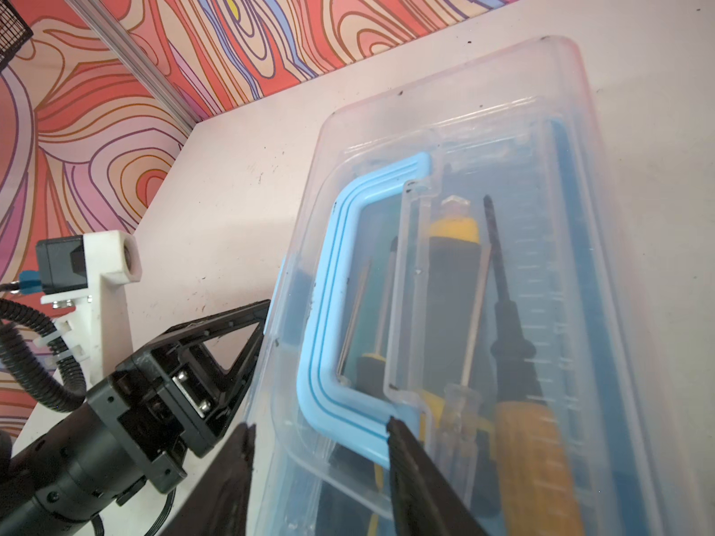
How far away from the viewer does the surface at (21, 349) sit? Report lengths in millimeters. About 117 mm.
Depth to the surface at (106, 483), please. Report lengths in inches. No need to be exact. About 6 in.
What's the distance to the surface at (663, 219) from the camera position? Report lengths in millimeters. About 224 mm.
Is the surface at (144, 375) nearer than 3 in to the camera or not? No.
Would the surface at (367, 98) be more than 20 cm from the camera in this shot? Yes.
